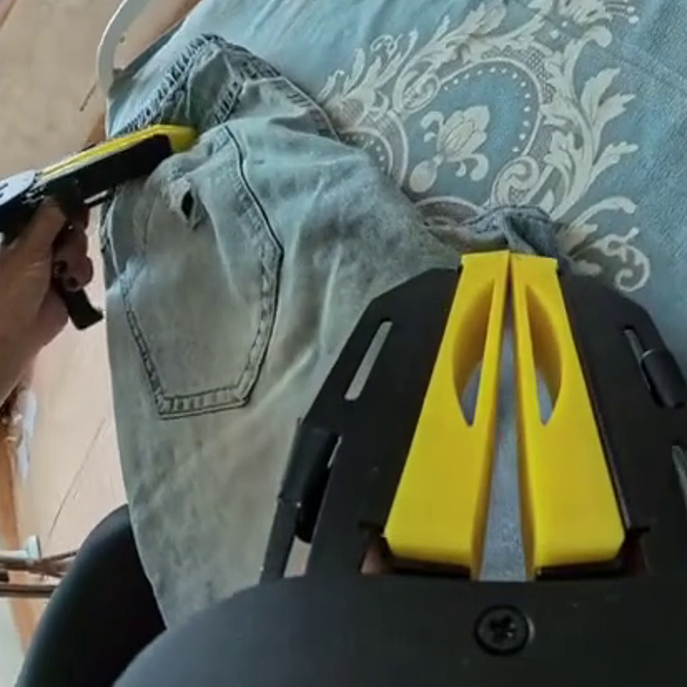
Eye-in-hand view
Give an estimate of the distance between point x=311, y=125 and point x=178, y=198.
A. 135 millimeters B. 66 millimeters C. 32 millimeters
A
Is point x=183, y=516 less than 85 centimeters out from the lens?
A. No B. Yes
B
